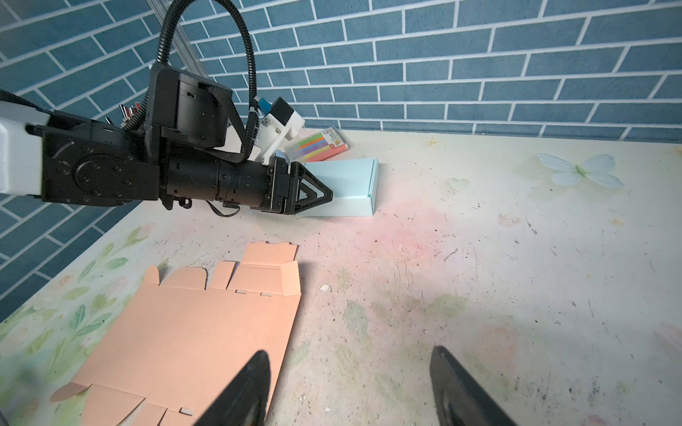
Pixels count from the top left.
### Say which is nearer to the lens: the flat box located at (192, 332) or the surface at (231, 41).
The flat box located at (192, 332)

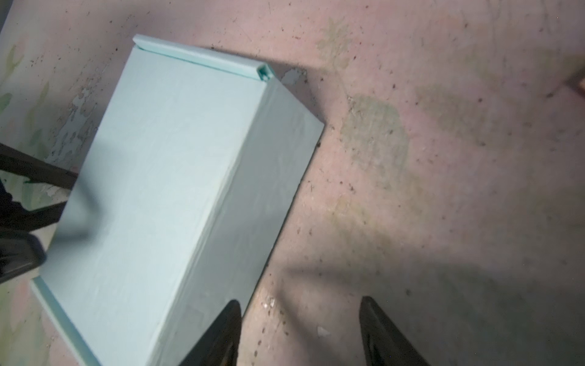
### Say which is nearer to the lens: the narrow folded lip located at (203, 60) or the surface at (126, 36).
The narrow folded lip located at (203, 60)

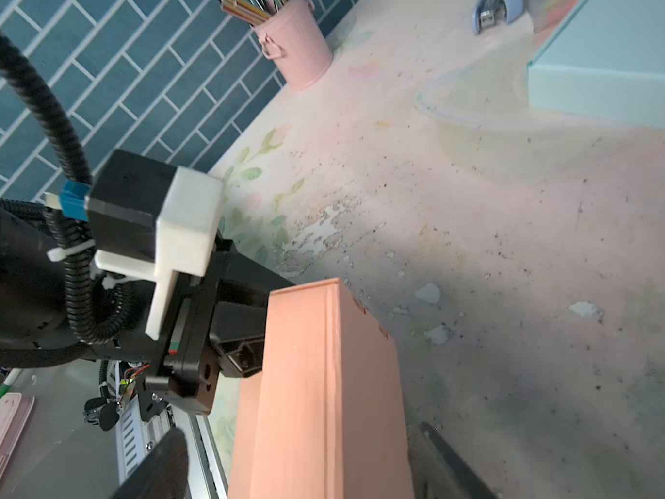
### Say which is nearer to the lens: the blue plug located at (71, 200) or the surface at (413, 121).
The blue plug located at (71, 200)

